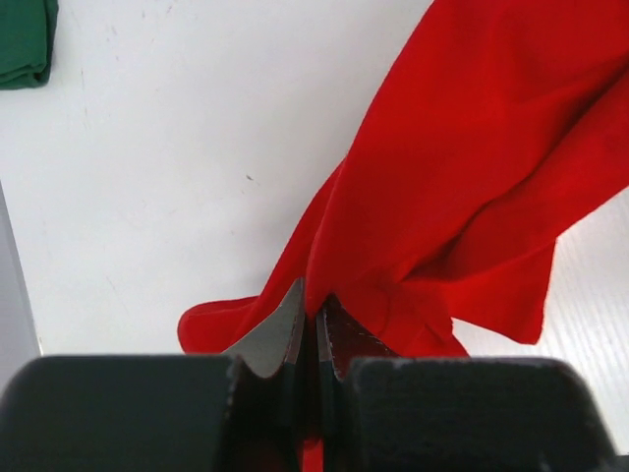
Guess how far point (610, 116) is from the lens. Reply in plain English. The distance from the camera to point (610, 116) is 22.6 centimeters.
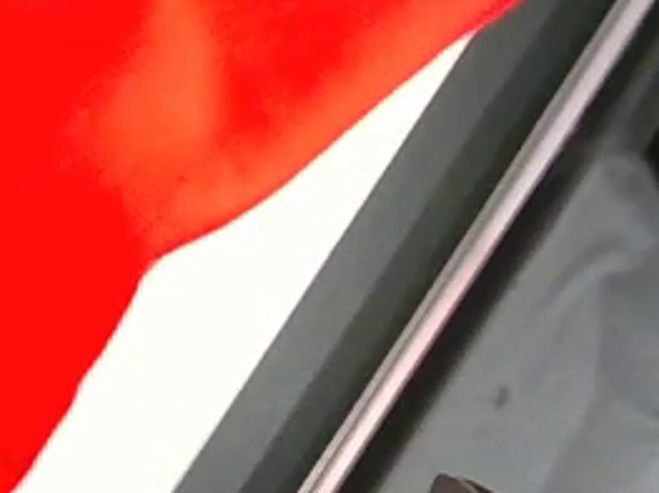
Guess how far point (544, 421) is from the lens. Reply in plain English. The distance from the camera to point (544, 421) is 22.3 centimeters.
